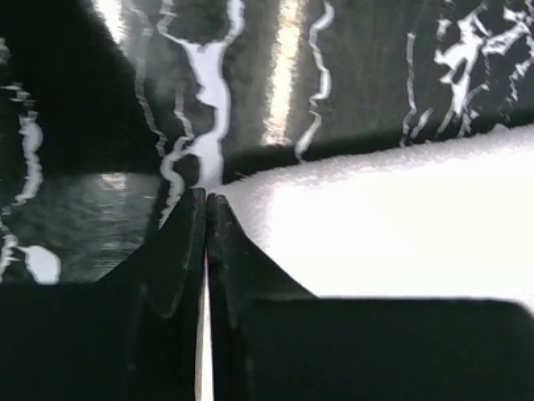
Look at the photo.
How far forward is the white towel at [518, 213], measured from the fingertips along where the gripper points? Answer in meters. Leave out the unit.
Answer: 0.039
Is the white towel leftwards compared to the claw? Return a boolean.
Answer: False
